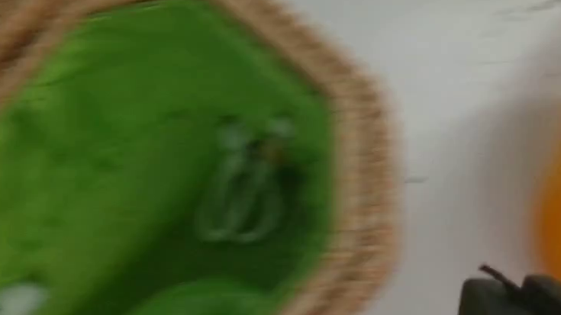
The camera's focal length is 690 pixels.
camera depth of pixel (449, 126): 34.2 centimeters
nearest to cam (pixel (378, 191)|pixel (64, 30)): pixel (378, 191)
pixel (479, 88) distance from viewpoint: 34.4 centimeters
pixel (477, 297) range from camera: 10.7 centimeters
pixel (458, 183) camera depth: 33.3 centimeters
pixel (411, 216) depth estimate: 33.4 centimeters
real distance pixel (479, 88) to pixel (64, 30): 19.9 centimeters
